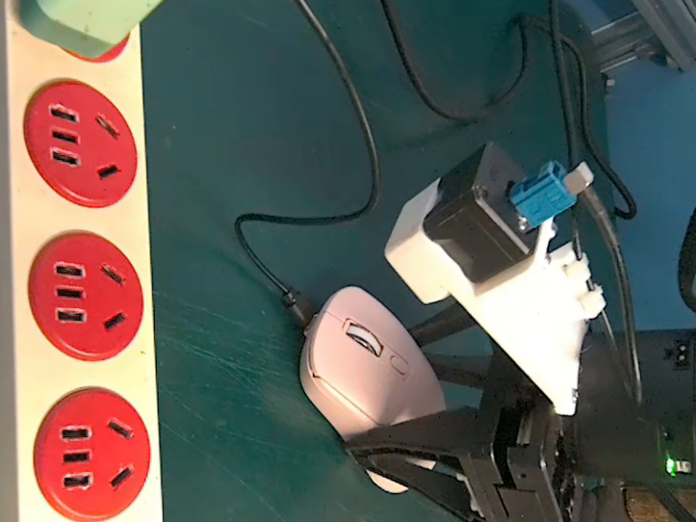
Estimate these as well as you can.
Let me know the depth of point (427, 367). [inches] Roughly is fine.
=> 13 in, roughly.
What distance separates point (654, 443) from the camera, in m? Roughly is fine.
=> 0.24 m or so.
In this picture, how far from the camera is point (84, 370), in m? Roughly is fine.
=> Point (84, 370) sits about 0.18 m away.
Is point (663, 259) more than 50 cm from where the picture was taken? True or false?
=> true
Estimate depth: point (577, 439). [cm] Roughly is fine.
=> About 25 cm.
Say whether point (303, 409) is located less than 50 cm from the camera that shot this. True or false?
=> true
